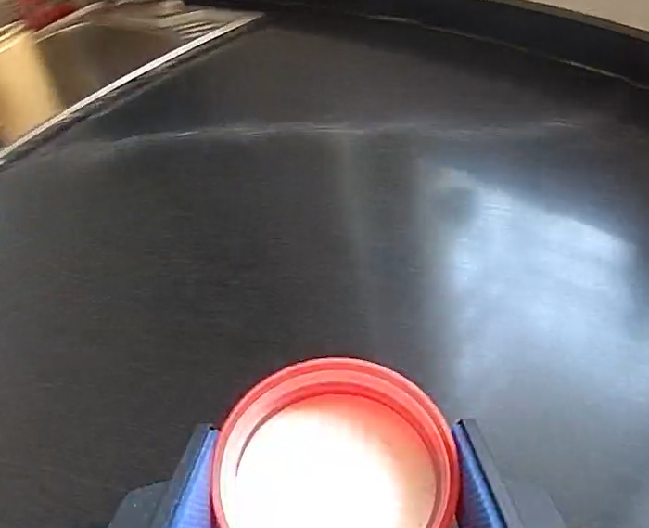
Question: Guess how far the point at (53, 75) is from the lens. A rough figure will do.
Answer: 698 mm

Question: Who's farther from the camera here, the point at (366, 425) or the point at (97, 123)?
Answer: The point at (97, 123)

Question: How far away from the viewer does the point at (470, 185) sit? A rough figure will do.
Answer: 315 mm

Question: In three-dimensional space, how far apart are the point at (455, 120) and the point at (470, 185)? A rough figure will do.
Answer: 76 mm

